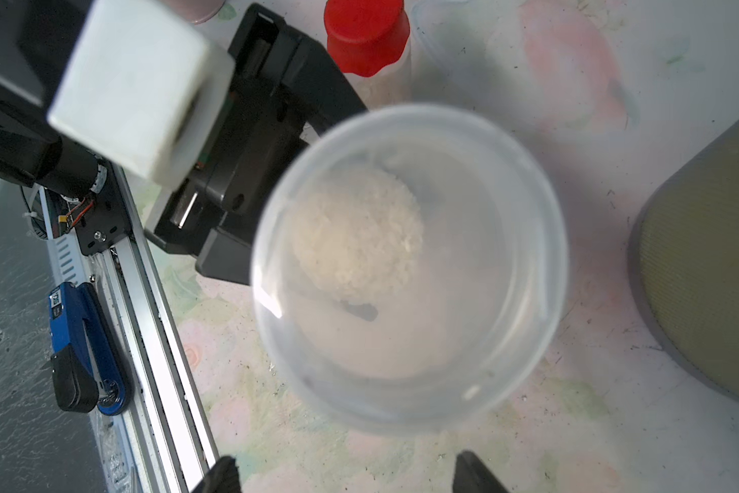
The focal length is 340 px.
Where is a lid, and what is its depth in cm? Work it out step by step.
Position in the image: (368, 26)
Endpoints: (326, 29), (408, 20)
Size in pixels = sqrt((408 - 326)**2 + (29 - 20)**2) = 82 px
Physical size ~ 6.6 cm
Depth = focal length * physical size / size in pixels = 340 * 6.6 / 82 = 27.4 cm
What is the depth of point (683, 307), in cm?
25.3
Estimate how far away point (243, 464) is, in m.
0.353
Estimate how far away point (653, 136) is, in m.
0.335
